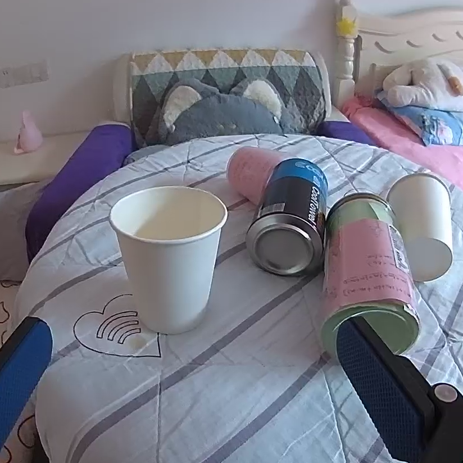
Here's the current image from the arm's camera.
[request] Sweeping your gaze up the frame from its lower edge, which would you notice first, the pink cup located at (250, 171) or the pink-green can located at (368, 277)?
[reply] the pink-green can
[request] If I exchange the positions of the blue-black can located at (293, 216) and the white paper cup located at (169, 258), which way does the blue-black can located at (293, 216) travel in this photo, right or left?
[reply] left
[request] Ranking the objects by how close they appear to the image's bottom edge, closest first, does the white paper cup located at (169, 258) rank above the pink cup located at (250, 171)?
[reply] yes
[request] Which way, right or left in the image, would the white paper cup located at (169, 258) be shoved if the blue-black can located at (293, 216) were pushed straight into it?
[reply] left
